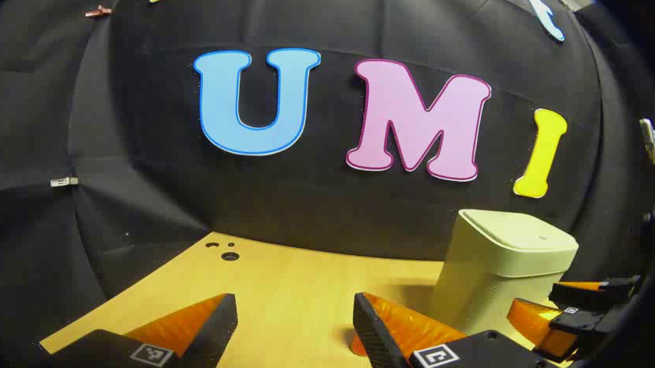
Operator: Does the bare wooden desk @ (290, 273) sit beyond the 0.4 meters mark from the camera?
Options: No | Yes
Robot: Yes
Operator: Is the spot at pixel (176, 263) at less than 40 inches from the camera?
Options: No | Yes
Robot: Yes
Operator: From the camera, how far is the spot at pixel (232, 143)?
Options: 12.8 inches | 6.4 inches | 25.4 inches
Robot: 25.4 inches
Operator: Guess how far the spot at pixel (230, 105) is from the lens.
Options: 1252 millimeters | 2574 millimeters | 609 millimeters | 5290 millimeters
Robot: 609 millimeters
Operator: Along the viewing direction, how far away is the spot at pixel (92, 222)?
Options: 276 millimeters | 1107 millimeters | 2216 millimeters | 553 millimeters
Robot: 553 millimeters
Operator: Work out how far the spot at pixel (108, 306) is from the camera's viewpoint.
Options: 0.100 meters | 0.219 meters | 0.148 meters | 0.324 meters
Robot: 0.324 meters
